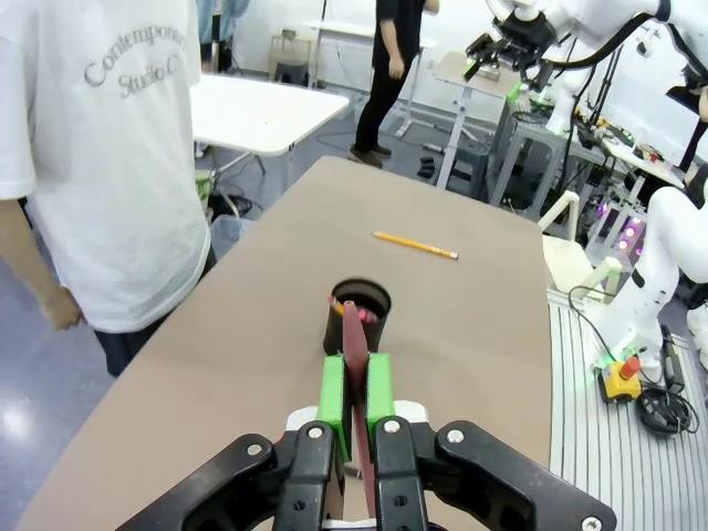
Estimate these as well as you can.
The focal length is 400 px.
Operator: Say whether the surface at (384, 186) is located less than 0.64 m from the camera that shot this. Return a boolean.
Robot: False
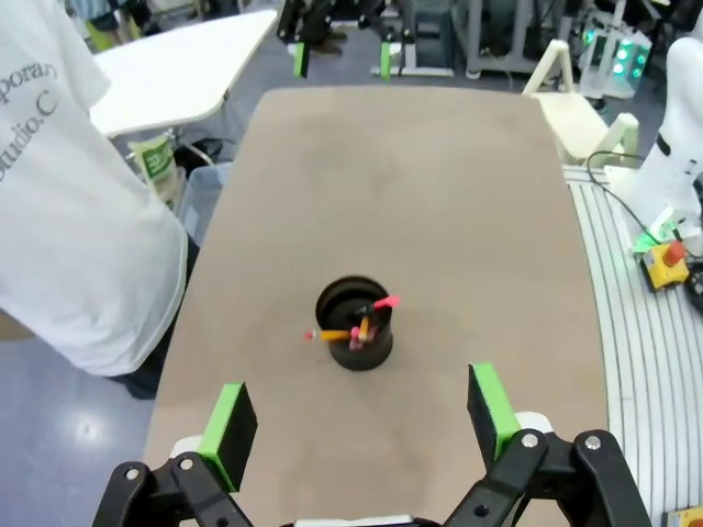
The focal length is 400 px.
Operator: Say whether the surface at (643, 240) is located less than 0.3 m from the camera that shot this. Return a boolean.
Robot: False
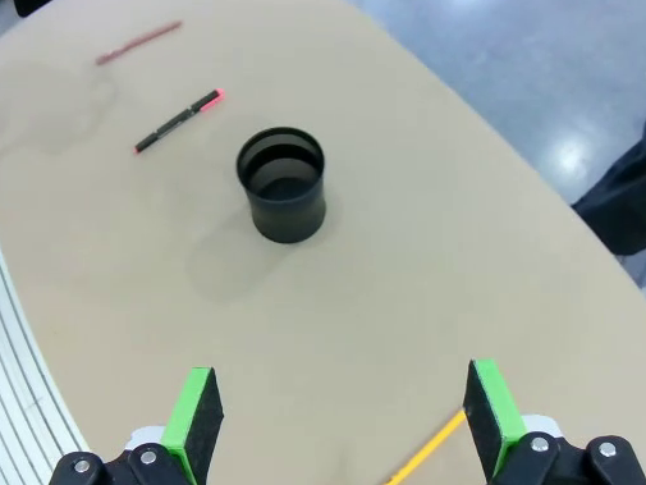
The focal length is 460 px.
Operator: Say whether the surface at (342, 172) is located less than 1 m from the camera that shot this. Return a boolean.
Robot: True
